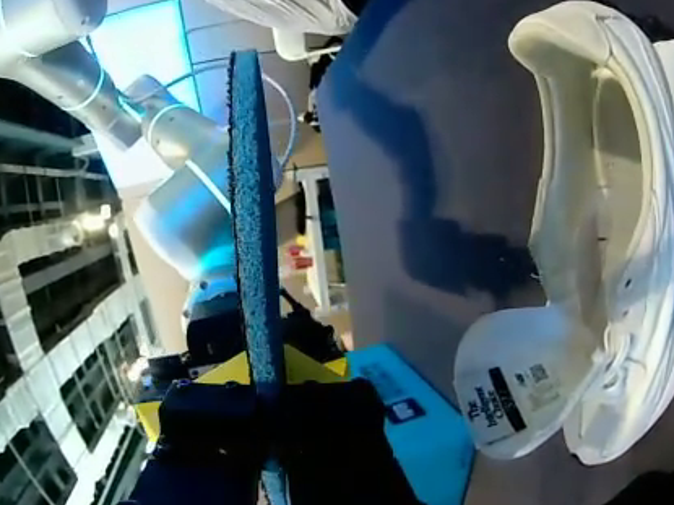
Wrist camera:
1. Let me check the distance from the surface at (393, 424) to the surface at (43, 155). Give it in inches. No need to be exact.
246 in.
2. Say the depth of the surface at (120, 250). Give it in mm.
5730 mm.
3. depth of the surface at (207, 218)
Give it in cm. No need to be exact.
36 cm.
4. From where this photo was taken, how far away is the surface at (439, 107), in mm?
384 mm.
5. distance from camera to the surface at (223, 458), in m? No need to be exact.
0.06 m.
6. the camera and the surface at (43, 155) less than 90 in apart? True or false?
False.
